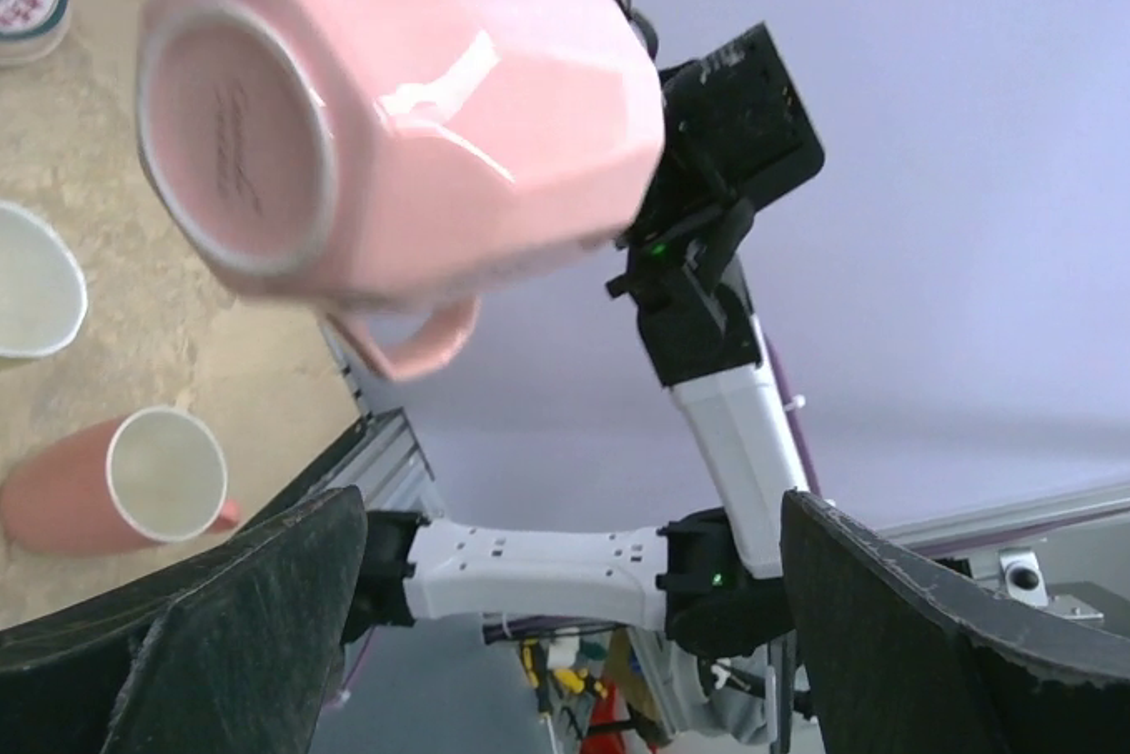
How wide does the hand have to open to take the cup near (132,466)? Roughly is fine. Approximately 7 cm.
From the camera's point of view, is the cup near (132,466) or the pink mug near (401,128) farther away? The more distant is the cup.
